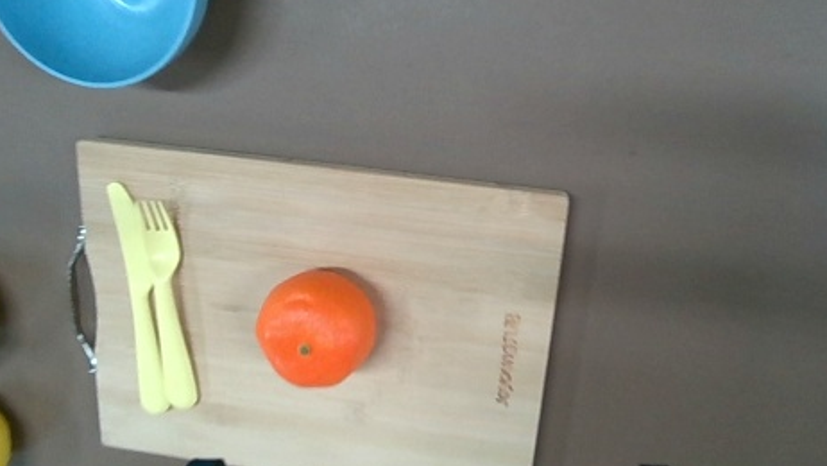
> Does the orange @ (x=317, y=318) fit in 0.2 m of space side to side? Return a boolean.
true
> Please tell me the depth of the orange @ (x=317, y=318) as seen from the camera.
0.424 m
